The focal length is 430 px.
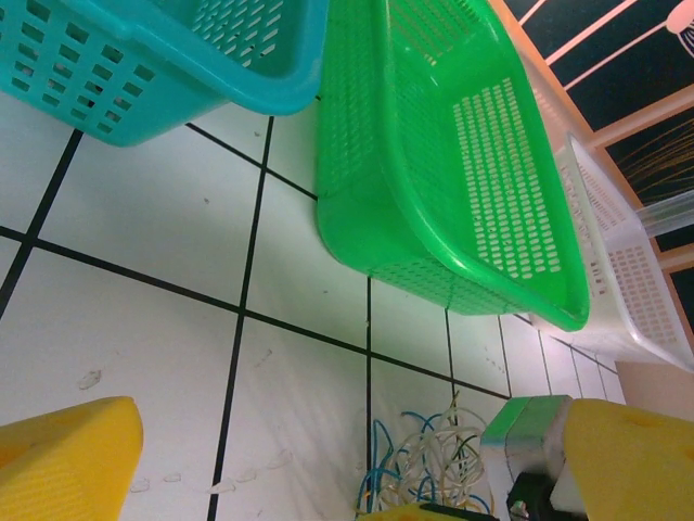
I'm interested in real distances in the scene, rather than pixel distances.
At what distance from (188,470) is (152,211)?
122mm

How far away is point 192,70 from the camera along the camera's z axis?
0.12m

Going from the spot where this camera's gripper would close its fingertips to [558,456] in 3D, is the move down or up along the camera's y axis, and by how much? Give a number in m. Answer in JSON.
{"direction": "down", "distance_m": 0.025}

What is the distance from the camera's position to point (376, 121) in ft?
0.71

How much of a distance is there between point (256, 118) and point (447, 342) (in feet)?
0.76

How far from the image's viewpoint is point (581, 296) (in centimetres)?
35.3

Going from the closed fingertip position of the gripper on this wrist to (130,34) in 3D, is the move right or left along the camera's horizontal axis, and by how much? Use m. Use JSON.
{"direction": "left", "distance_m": 0.059}

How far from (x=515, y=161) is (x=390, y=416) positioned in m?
0.30

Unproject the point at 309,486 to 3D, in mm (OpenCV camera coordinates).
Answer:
(-19, 117, 223)

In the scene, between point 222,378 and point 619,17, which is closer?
point 222,378

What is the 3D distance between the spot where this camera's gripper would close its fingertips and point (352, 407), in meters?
0.18

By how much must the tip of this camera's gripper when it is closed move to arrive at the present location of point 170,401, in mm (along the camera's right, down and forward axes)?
(-78, 27, 95)

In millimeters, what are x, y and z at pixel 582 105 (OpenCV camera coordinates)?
(334, -220, 596)

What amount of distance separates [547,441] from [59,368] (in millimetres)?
177

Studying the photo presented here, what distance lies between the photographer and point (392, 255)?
0.26m

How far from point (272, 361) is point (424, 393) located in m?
0.14

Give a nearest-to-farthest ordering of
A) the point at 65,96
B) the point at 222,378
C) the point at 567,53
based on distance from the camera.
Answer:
the point at 65,96
the point at 222,378
the point at 567,53

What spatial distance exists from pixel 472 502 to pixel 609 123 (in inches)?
22.42

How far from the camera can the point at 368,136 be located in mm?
249

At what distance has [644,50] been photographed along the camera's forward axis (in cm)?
52.0

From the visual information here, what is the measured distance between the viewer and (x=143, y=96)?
6.33 inches

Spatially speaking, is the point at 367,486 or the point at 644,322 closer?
the point at 367,486

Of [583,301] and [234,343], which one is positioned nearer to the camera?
[234,343]

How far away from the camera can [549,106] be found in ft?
1.96

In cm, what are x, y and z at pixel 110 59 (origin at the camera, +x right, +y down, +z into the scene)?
(-7.9, -6.9, 14.4)

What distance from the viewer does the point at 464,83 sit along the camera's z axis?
0.51 m

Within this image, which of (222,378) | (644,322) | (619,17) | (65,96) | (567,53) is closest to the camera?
(65,96)
